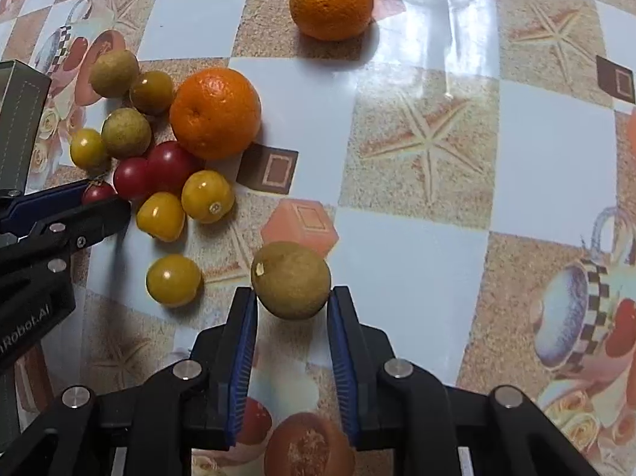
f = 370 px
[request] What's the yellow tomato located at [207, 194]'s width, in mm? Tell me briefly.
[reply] That'd be about 21mm.
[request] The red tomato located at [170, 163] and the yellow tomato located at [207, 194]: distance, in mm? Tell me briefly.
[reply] Estimated: 23mm.
